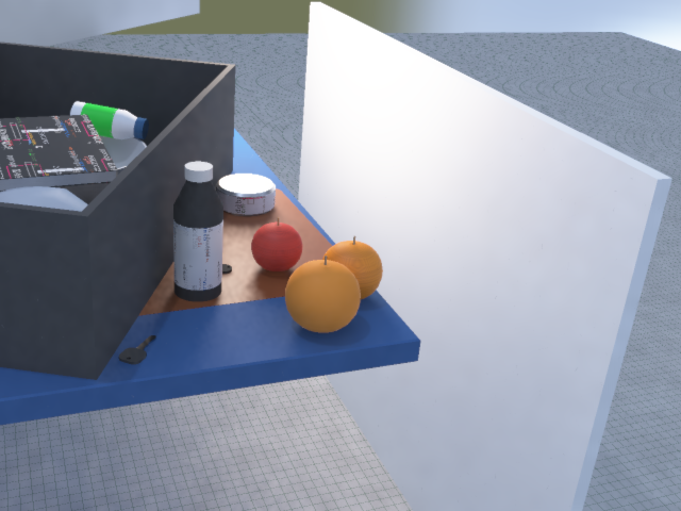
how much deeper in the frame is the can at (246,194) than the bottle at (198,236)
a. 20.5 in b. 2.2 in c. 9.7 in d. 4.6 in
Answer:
c. 9.7 in
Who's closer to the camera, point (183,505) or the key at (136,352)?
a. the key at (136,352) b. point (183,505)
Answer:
a. the key at (136,352)
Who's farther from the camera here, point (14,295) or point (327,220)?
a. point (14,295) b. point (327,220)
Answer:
b. point (327,220)
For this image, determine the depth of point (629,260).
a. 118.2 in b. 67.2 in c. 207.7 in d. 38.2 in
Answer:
d. 38.2 in
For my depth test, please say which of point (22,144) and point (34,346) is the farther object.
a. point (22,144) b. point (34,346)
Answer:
a. point (22,144)
